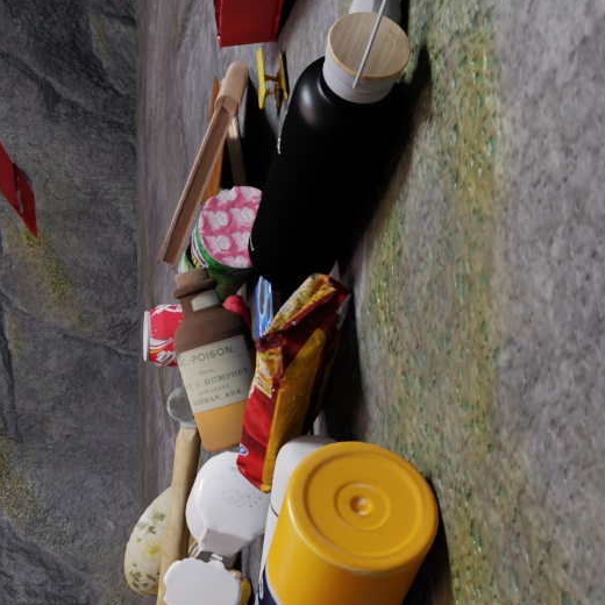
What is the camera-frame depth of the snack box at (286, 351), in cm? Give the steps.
Opposite edges: (300, 287), (277, 448)
Real size parallel to the image plane ≈ 12.9 cm
Apparent size = √((300 − 277)² + (448 − 287)²) = 163 px
Focal length ≈ 1070 px
Depth = focal length × real size ÷ apparent size = 1070 × 12.9 ÷ 163 = 84.7 cm
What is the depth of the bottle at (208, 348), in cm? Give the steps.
Opposite edges: (195, 268), (233, 447)
Real size parallel to the image plane ≈ 15.9 cm
Apparent size = √((233 − 195)² + (447 − 268)²) = 183 px
Depth = focal length × real size ÷ apparent size = 1070 × 15.9 ÷ 183 = 93.0 cm
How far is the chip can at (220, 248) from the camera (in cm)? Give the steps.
Opposite edges: (234, 186), (222, 296)
Real size parallel to the image plane ≈ 10.5 cm
Apparent size = √((234 − 222)² + (296 − 186)²) = 111 px
Depth = focal length × real size ÷ apparent size = 1070 × 10.5 ÷ 111 = 101.2 cm
